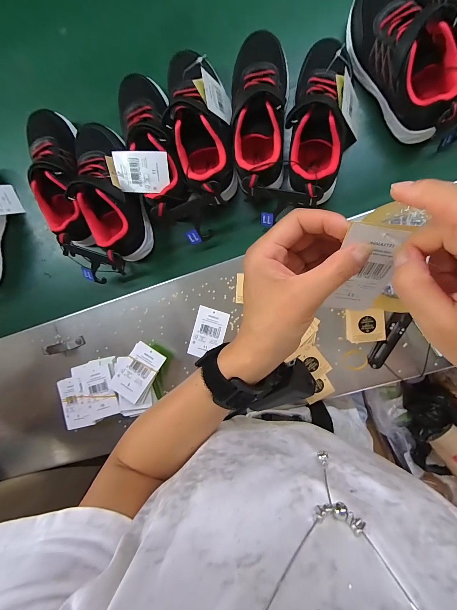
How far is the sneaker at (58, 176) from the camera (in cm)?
39.5
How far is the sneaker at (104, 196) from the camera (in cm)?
38.1
